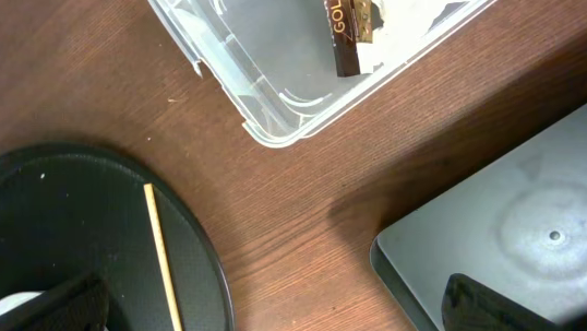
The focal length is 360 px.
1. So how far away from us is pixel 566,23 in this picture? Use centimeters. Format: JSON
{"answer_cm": 28.6}
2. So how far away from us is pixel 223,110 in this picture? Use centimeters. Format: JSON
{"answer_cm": 33.3}
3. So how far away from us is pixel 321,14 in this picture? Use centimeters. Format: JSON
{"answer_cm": 30.4}
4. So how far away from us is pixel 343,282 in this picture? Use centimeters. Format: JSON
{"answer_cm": 33.5}
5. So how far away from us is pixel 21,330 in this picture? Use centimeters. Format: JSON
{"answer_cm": 6.2}
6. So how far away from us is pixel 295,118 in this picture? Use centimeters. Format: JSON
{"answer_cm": 31.7}
